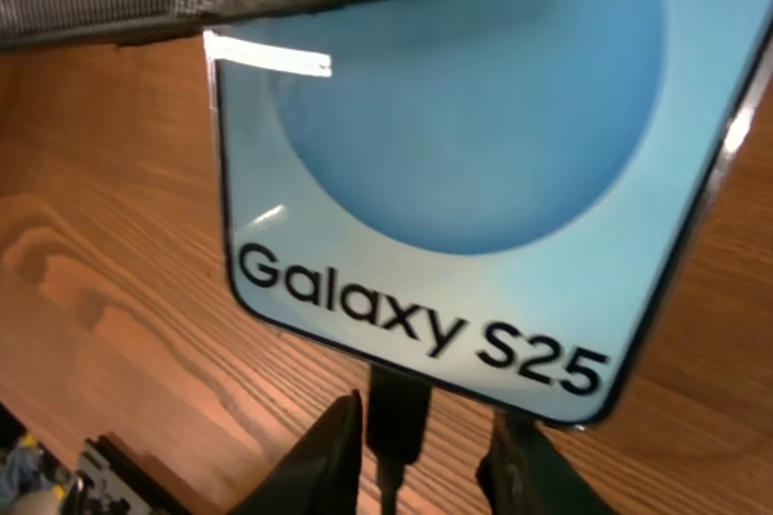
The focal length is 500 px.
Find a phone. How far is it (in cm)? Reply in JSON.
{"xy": [481, 132], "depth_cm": 6.5}
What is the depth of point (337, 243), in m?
0.078
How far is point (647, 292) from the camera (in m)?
0.066
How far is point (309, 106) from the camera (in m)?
0.071
